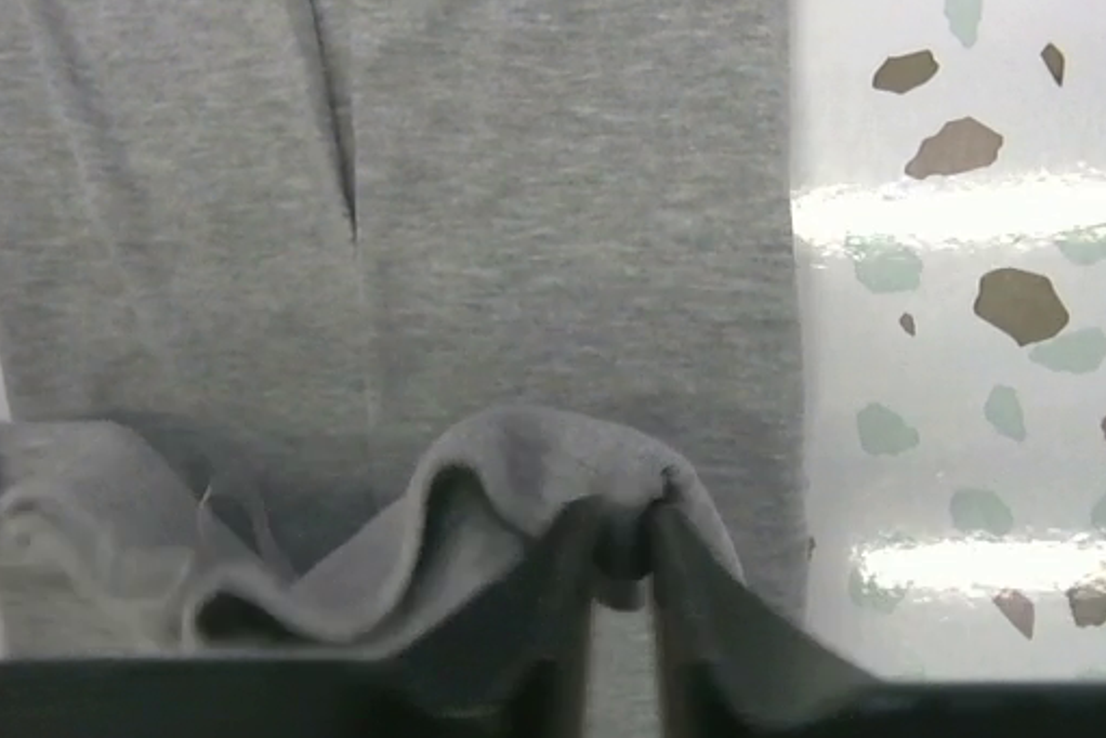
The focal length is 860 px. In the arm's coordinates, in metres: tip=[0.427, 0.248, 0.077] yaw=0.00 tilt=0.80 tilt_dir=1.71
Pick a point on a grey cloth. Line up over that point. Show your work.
Grey cloth: at (343, 169)
Where the gripper would land: (620, 522)
Error right in the image ≈ -0.077 m
Error up in the image ≈ 0.075 m
Image right, in the arm's axes = (cos(yaw), sin(yaw)) = (cos(0.00), sin(0.00)) = (1.000, 0.000)
Image up, in the arm's axes = (-sin(yaw), cos(yaw)) = (0.000, 1.000)
Move = error right × image right + error up × image up = -0.077 × (1.000, 0.000) + 0.075 × (0.000, 1.000) = (-0.077, 0.075) m
Goal = tip + move = (0.427, 0.248) + (-0.077, 0.075) = (0.350, 0.323) m
Length of the move = √((-0.077)² + 0.075²) = 0.107 m
Lined up already (within 0.02 m)? 0.107 ≥ 0.02, so no
